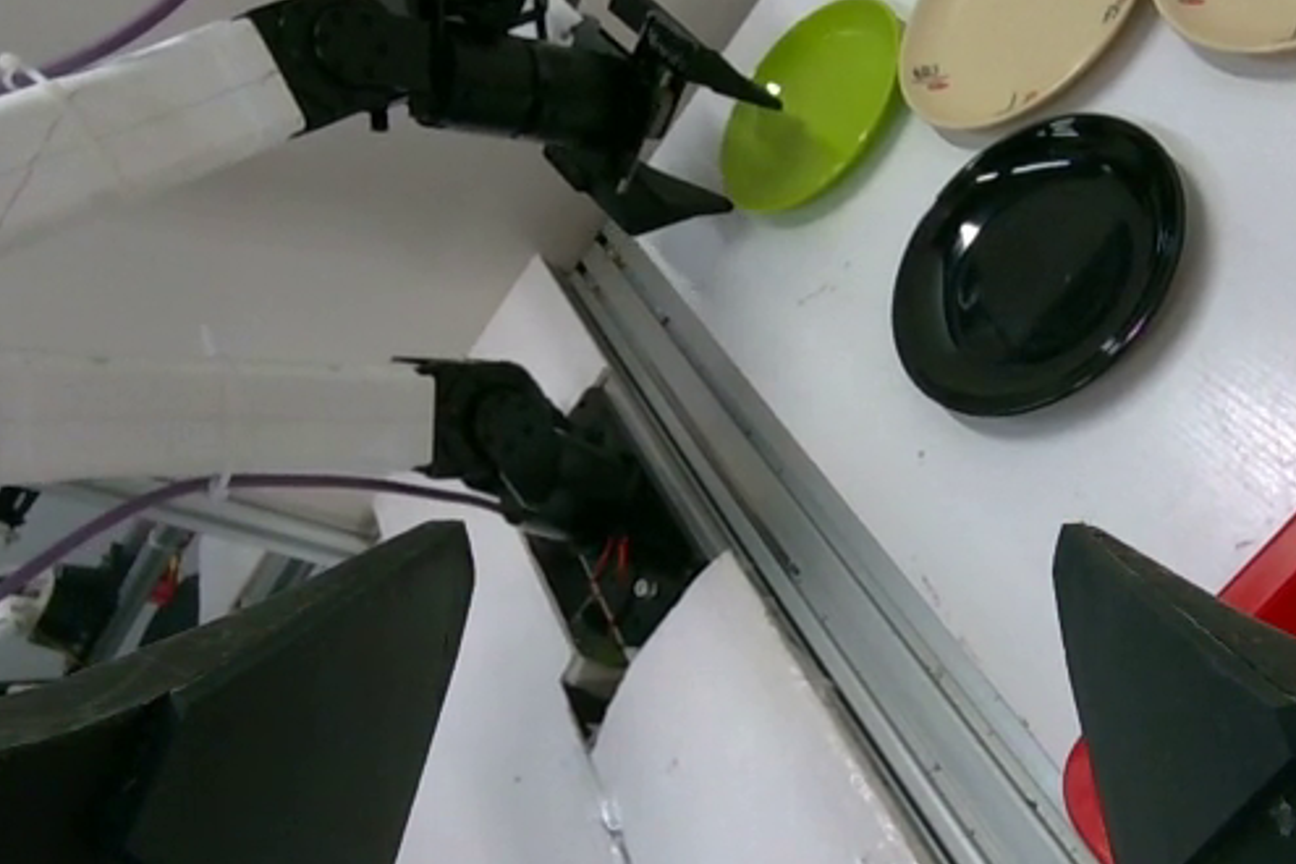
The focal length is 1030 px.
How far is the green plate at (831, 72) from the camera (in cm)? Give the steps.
Actual size ≈ 14.9 cm
Edge pixels: (746, 208), (882, 3)
Size in pixels = √((882 - 746)² + (208 - 3)²) = 246 px
Distance from the camera = focal length · actual size / size in pixels = 1030 · 14.9 / 246 = 62.4 cm
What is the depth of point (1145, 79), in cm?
47.3
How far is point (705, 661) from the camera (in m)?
0.527
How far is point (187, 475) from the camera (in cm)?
45.3
